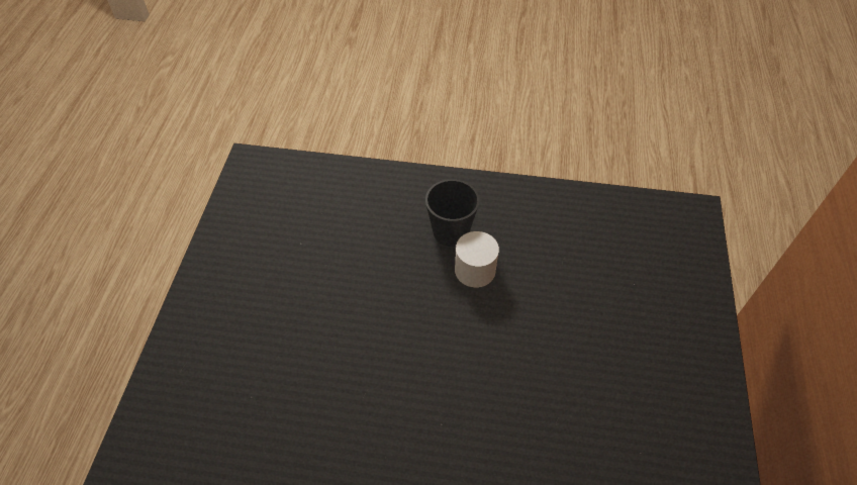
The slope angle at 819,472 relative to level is 90 degrees.
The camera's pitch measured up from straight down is 36 degrees.
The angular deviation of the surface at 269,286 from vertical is 90 degrees.
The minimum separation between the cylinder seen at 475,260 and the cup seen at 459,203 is 1.2 cm.
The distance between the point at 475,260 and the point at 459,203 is 11.4 cm.
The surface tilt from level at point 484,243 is 0 degrees.
